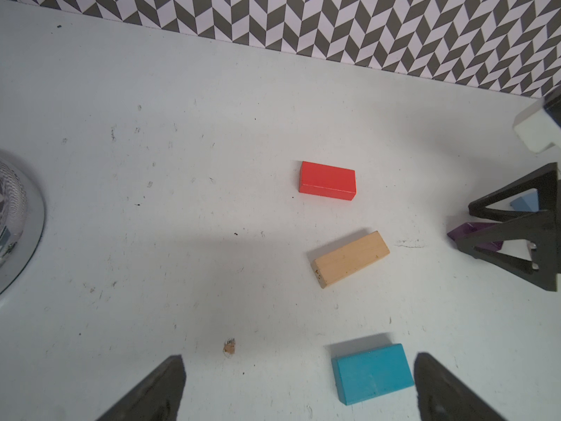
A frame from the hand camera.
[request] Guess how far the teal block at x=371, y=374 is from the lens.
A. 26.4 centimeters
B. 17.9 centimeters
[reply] B
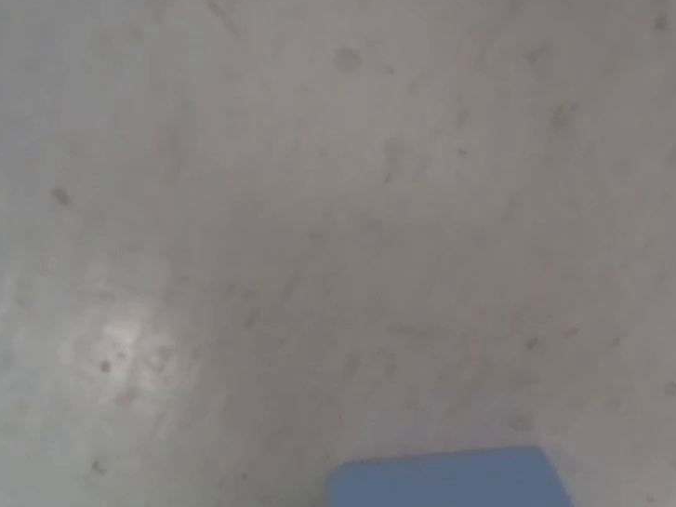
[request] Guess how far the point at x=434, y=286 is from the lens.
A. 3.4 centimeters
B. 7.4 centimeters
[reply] B
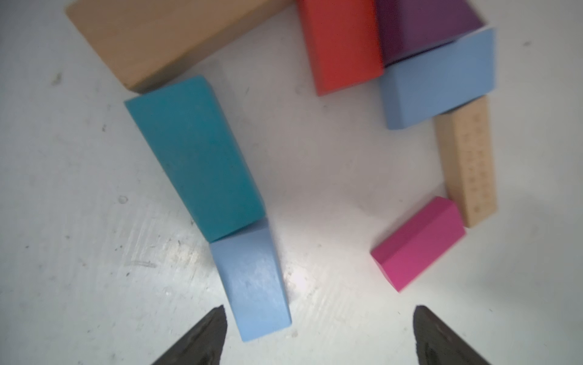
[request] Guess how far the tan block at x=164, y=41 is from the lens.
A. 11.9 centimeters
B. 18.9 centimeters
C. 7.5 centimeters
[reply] C
